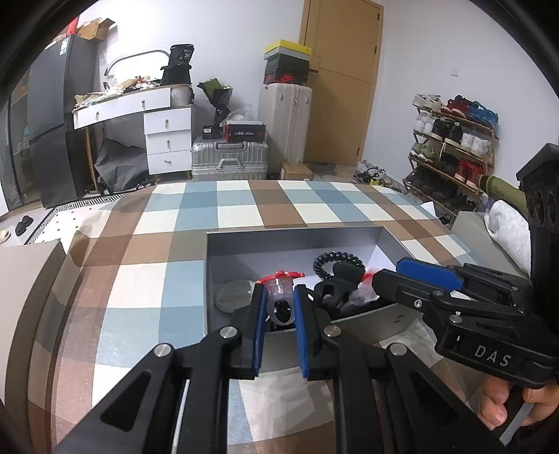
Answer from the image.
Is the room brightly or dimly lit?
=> Brightly lit
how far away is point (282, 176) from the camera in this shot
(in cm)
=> About 139.1 cm
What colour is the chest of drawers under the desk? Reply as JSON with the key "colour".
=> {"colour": "white"}
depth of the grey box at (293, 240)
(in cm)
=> About 19.4 cm
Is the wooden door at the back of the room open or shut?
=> The wooden door is shut.
